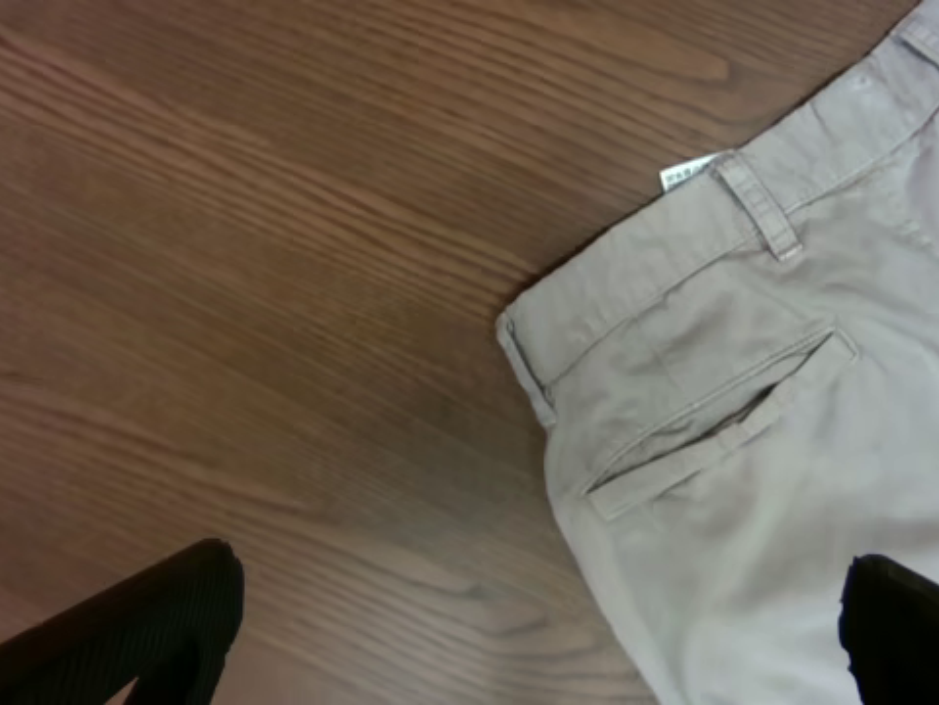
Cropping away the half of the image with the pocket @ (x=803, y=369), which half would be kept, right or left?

left

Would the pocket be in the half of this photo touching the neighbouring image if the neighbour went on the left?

no

